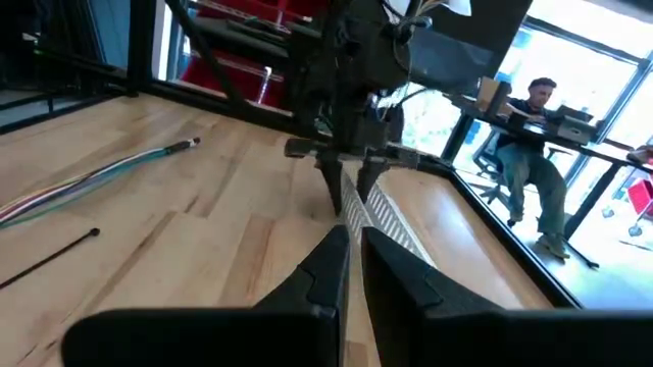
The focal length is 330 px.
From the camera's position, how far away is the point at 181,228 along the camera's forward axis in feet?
1.11

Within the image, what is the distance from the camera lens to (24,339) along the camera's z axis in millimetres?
205

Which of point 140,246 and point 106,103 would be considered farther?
point 106,103

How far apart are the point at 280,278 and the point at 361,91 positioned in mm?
239

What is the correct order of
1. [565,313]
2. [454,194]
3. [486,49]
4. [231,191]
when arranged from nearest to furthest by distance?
1. [565,313]
2. [231,191]
3. [454,194]
4. [486,49]

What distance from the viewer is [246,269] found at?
1.035 feet

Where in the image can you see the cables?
(92, 184)

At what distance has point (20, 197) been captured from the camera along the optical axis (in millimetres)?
311

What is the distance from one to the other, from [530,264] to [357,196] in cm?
26.3

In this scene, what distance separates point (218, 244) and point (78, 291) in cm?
12.1

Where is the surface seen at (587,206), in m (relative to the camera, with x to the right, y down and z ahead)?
(2.038, 0.169, 2.556)

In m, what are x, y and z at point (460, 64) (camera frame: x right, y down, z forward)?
(1.185, -1.062, 2.903)

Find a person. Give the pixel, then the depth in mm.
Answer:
(536, 153), 2418 mm

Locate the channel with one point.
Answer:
[383,220]

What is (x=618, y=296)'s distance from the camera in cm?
203.0

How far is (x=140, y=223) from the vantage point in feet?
1.08

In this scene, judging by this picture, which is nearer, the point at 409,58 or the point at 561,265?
the point at 409,58

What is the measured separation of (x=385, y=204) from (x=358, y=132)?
10.4cm

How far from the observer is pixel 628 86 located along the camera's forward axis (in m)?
2.99

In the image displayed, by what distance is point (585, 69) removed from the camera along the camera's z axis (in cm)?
294.6
